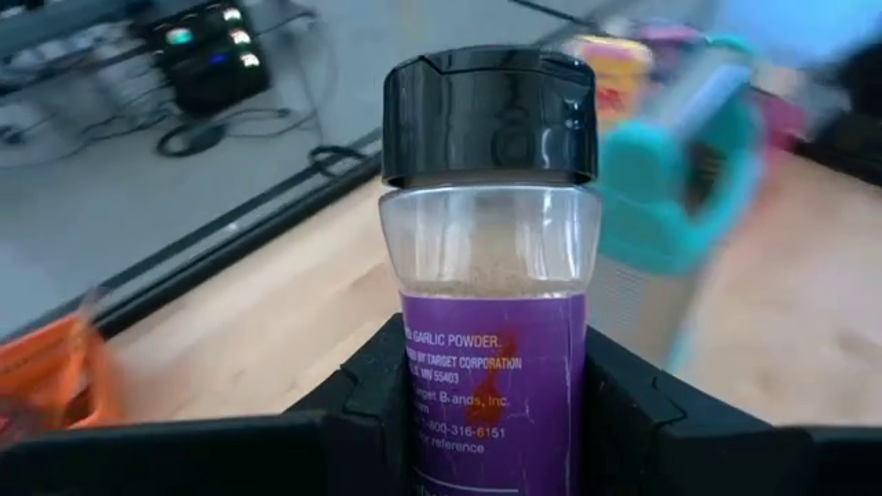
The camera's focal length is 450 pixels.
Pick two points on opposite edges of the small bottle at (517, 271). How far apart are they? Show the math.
Actual span ~ 3.5 cm
Opposite edges: (394, 271), (591, 271)
Apparent span = 591 - 394 = 197 px
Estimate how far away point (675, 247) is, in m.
0.202
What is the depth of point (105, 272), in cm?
159.2
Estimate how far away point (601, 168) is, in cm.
19.5
